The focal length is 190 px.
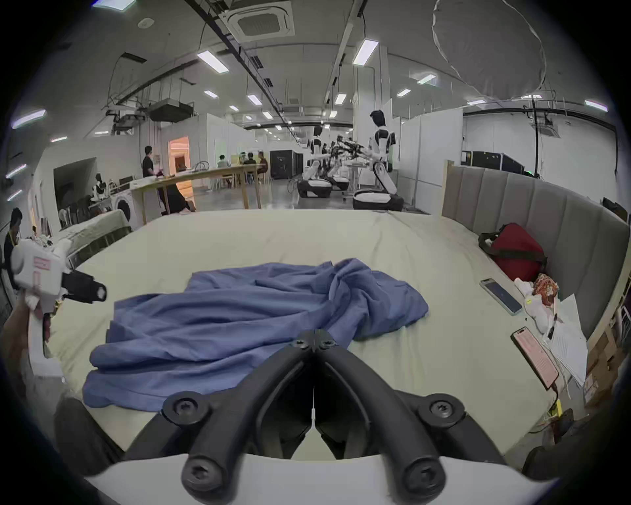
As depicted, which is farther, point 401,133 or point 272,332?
point 401,133

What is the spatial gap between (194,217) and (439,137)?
321.3cm

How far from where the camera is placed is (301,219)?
2.847ft

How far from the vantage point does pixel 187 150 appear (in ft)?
17.290

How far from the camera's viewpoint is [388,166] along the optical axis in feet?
7.536

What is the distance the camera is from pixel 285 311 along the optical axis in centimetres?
28.9

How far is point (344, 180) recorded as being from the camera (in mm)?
4546

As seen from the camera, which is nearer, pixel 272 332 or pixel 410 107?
pixel 272 332

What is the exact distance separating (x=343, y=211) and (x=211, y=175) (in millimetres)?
1488

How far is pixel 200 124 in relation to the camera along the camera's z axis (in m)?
4.824

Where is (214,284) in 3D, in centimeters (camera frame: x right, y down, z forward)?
(-22.5, 7.1, 37.3)

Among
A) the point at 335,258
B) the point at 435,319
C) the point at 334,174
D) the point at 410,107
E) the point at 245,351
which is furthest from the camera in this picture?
the point at 410,107

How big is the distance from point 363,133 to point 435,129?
3217 mm

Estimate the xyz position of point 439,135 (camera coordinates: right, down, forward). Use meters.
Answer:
(1.879, -1.775, 2.048)

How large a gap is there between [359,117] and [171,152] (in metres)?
7.023

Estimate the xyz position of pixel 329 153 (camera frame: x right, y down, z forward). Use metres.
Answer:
(0.274, -2.007, 3.423)

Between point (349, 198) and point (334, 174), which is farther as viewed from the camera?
point (334, 174)

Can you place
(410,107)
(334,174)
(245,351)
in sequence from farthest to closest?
(410,107) → (334,174) → (245,351)

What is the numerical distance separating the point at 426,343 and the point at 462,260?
411 millimetres

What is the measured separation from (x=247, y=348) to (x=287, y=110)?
8986mm

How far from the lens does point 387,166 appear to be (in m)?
2.272

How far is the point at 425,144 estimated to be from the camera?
2.421m

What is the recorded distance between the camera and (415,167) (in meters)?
2.829
